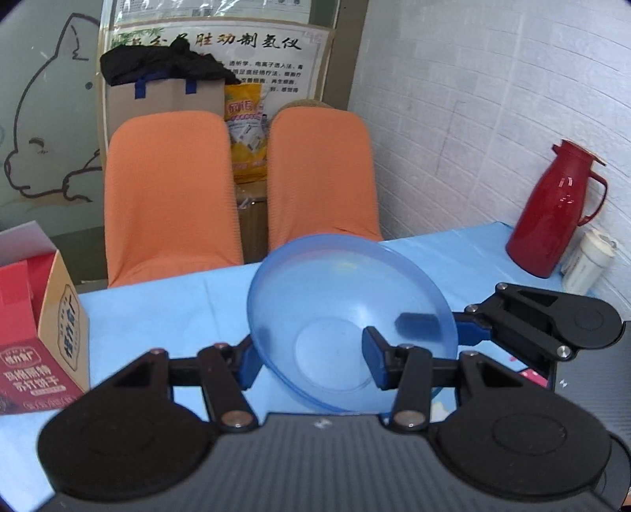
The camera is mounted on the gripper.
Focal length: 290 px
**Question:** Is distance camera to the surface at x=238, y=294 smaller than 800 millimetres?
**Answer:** yes

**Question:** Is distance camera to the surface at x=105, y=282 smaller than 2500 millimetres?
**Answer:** yes

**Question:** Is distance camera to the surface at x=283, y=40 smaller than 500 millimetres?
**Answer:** no

